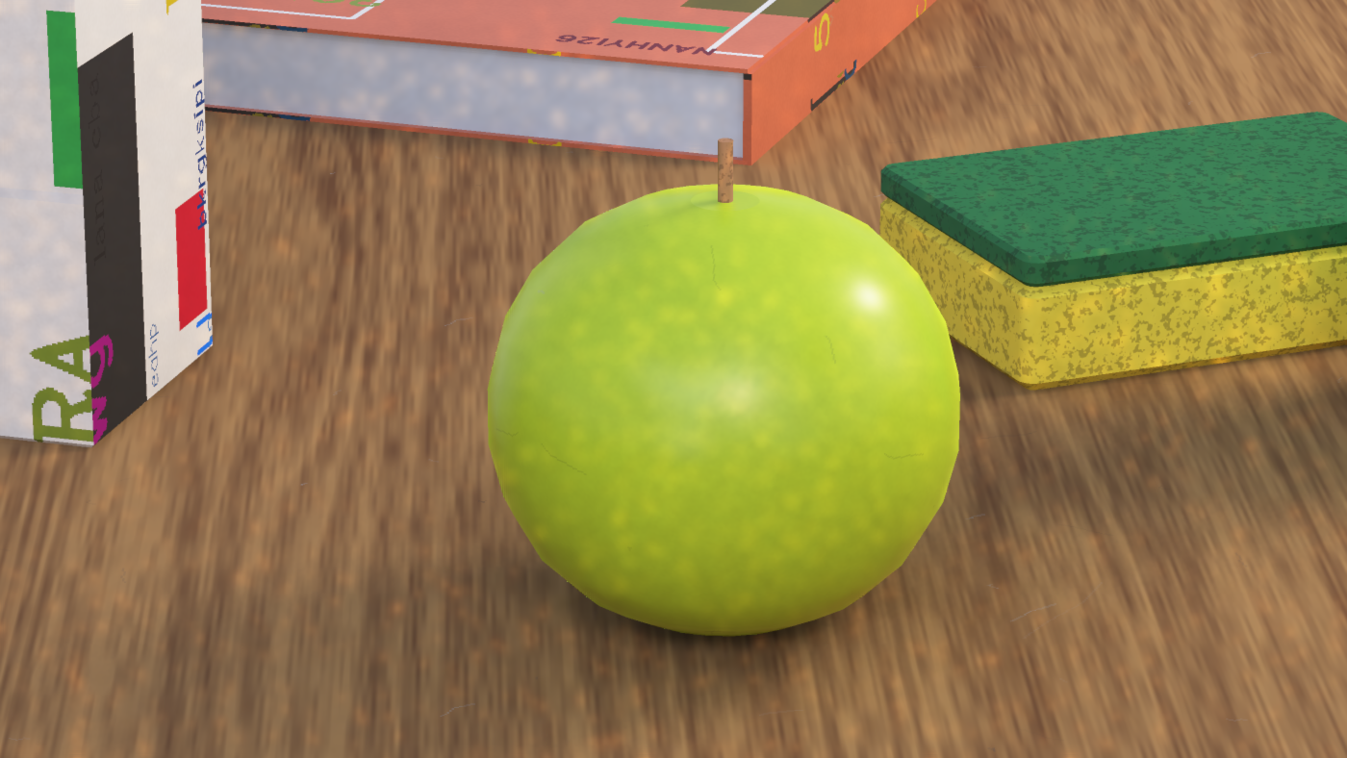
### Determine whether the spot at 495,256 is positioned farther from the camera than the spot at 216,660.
Yes

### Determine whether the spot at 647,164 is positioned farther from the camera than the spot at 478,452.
Yes

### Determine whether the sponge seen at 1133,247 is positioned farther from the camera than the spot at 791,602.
Yes

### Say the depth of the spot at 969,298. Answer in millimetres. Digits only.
881

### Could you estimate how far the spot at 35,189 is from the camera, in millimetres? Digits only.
822

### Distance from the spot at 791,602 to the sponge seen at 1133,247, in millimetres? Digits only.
162

